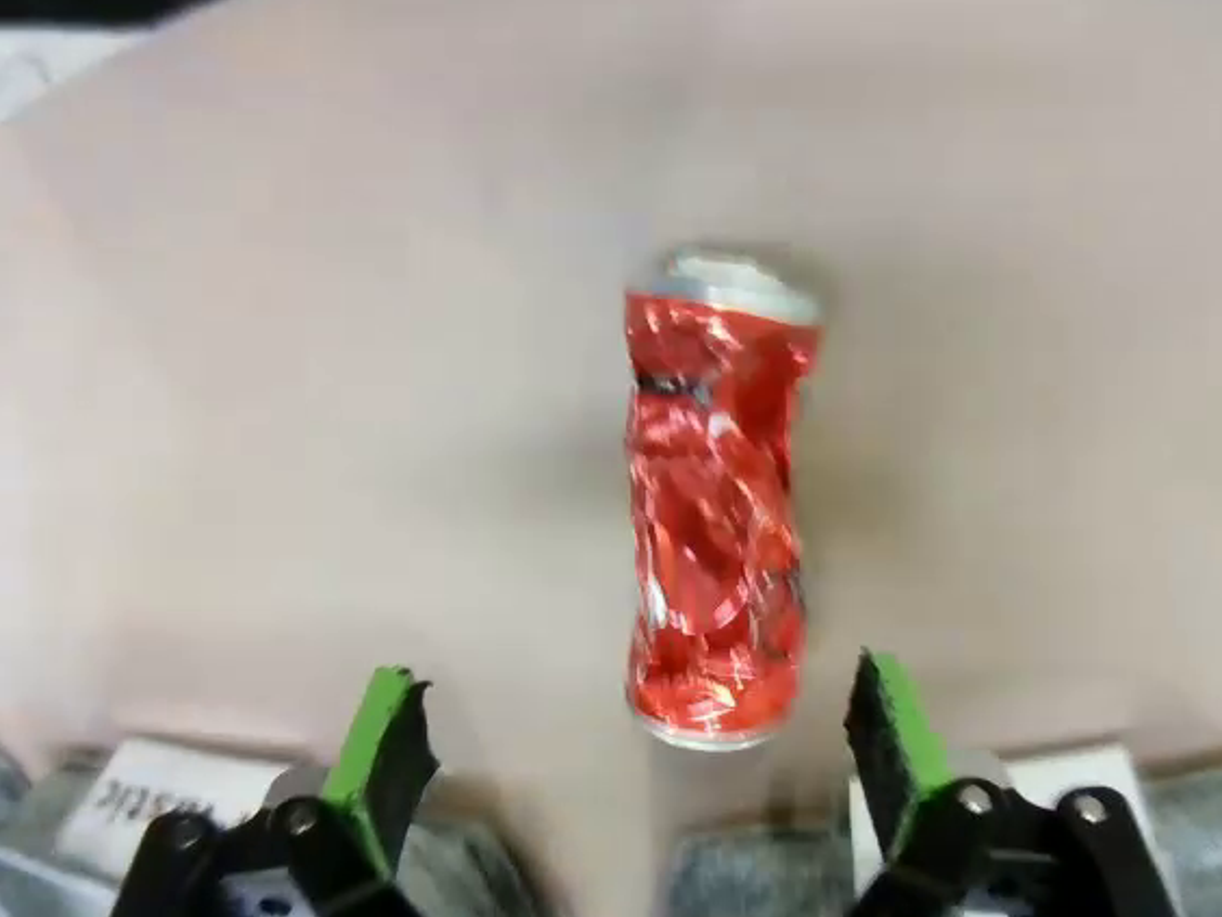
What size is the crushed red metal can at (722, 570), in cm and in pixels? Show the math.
Actual size ≈ 13.3 cm
Endpoints: (722, 254), (722, 748)
Size in pixels = 748 − 254 = 494 px
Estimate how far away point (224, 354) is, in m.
0.256
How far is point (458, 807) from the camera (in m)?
0.298
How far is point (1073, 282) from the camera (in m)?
0.204
